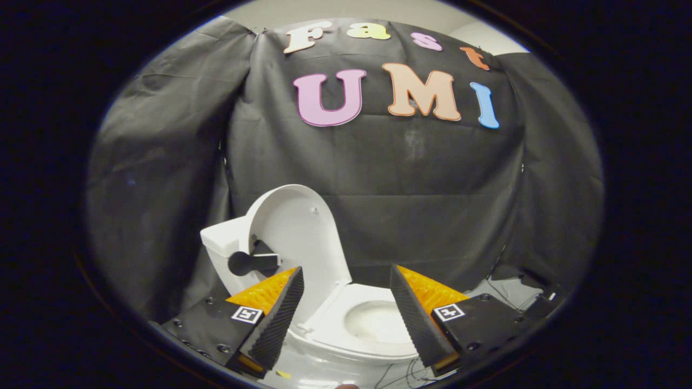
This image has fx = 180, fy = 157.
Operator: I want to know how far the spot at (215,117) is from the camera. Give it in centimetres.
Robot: about 49.6 centimetres
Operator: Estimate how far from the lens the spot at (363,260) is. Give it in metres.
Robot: about 0.758 metres
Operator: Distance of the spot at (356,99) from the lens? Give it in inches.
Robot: about 23.0 inches
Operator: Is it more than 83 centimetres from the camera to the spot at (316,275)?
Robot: no
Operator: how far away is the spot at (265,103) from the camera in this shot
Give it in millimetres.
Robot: about 617 millimetres
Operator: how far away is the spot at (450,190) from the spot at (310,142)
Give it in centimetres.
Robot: about 63.4 centimetres
